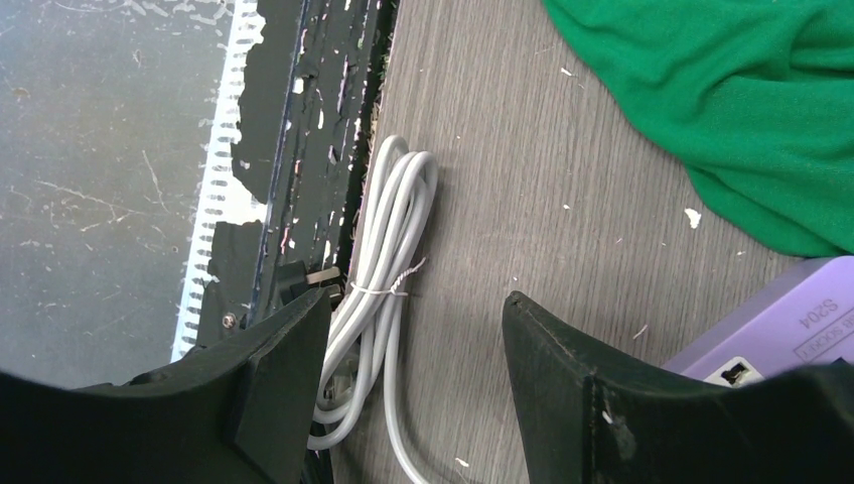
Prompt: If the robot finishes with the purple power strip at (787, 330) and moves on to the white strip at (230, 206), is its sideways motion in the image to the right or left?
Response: Left

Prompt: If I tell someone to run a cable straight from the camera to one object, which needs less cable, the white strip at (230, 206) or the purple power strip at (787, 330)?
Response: The purple power strip

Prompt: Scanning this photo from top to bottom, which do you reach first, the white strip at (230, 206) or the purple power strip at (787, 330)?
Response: The white strip

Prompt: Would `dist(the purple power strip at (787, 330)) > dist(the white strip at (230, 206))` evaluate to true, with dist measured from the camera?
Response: No

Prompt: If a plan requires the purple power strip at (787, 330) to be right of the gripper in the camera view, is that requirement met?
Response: Yes

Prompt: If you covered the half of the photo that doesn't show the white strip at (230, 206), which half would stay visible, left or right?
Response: Left

